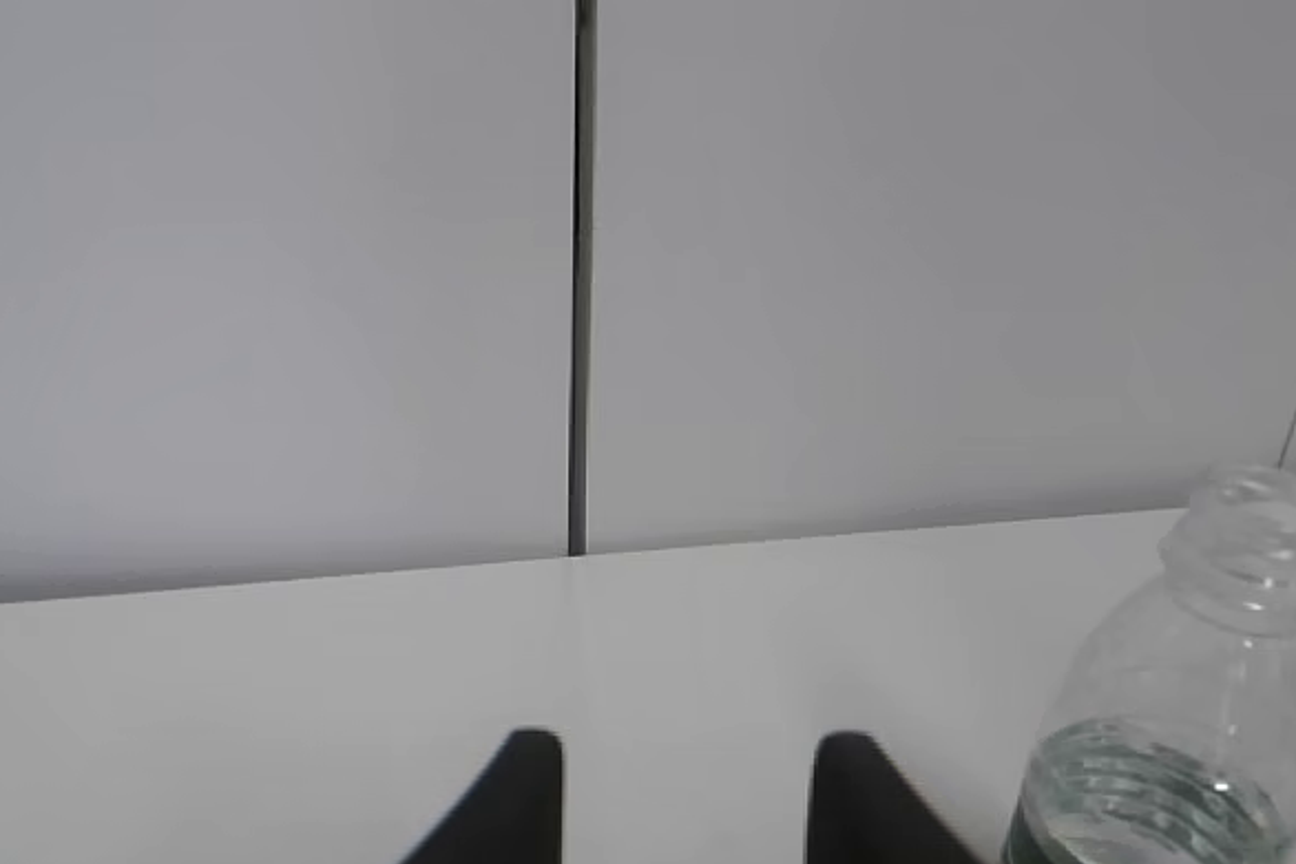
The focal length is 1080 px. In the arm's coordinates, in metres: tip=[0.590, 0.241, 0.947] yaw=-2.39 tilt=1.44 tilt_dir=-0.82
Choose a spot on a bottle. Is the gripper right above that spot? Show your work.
Bottle: at (1166, 789)
Where the gripper would land: below the image
Offset right in the image ≈ 0.109 m
Offset up in the image ≈ 0.093 m
Image right, in the arm's axes = (cos(yaw), sin(yaw)) = (cos(-2.39), sin(-2.39)) = (-0.731, -0.683)
Image up, in the arm's axes = (-sin(yaw), cos(yaw)) = (0.683, -0.731)
Move = offset right · image right + offset up · image up = 0.109 · (-0.731, -0.683) + 0.093 · (0.683, -0.731) = (-0.016, -0.142) m
Target = tip + move = (0.590, 0.241) + (-0.016, -0.142) = (0.574, 0.099) m
Distance to move = √((-0.016)² + (-0.142)²) = 0.143 m
Lined up (within 0.02 m)? 0.143 ≥ 0.02, so no
